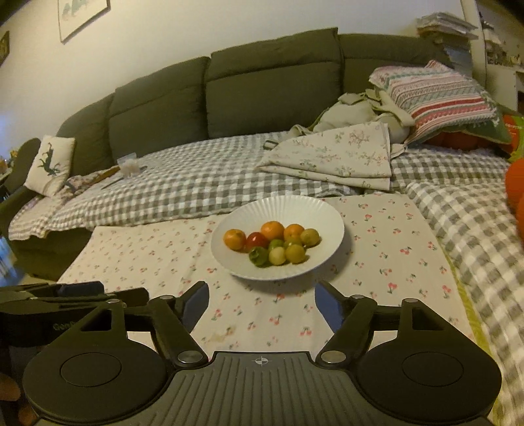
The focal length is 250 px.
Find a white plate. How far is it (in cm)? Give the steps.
Position in the image: (308, 212)
Opposite edges: (211, 249), (344, 226)
Apparent size = √((344 − 211)² + (249 − 226)²) = 135 px
Real size ≈ 21.0 cm
Depth = focal length × real size ÷ apparent size = 250 × 21.0 ÷ 135 = 38.9 cm
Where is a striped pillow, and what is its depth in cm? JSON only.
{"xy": [441, 98], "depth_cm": 44.7}
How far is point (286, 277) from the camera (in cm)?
30.3
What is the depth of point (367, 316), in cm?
7.7
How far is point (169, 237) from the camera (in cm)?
50.3
